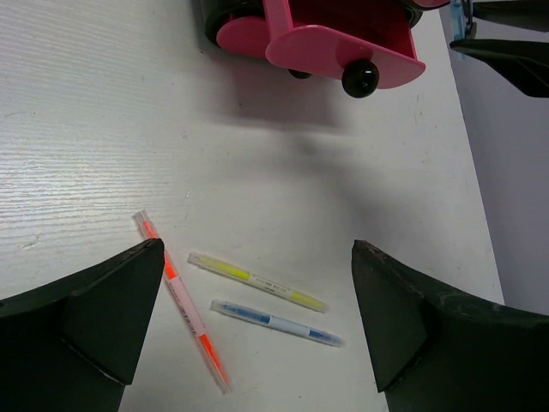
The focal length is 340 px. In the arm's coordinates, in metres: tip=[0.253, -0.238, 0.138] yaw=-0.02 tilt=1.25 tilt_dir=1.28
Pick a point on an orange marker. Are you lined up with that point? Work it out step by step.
Orange marker: at (177, 289)
Going straight down, the gripper lands at: (153, 268)
Offset right in the image ≈ 0.018 m
Offset up in the image ≈ -0.015 m
Image right, in the arm's axes = (cos(yaw), sin(yaw)) = (cos(-0.02), sin(-0.02)) = (1.000, -0.020)
Image up, in the arm's axes = (-sin(yaw), cos(yaw)) = (0.020, 1.000)
Move = offset right × image right + offset up × image up = 0.018 × (1.000, -0.020) + (-0.015) × (0.020, 1.000) = (0.018, -0.015) m
Goal = tip + move = (0.253, -0.238) + (0.018, -0.015) = (0.271, -0.253) m
Distance to move = √(0.018² + (-0.015)²) = 0.023 m
Lined up (within 0.02 m)? 0.023 ≥ 0.02, so no
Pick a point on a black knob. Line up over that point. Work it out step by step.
Black knob: at (361, 75)
Going straight down, the gripper lands at: (153, 268)
Offset right in the image ≈ 0.114 m
Offset up in the image ≈ 0.153 m
Image right, in the arm's axes = (cos(yaw), sin(yaw)) = (cos(-0.02), sin(-0.02)) = (1.000, -0.020)
Image up, in the arm's axes = (-sin(yaw), cos(yaw)) = (0.020, 1.000)
Move = offset right × image right + offset up × image up = 0.114 × (1.000, -0.020) + 0.153 × (0.020, 1.000) = (0.117, 0.151) m
Goal = tip + move = (0.253, -0.238) + (0.117, 0.151) = (0.370, -0.087) m
Distance to move = √(0.117² + 0.151²) = 0.191 m
Lined up before the move (within 0.02 m)? 0.191 ≥ 0.02, so no
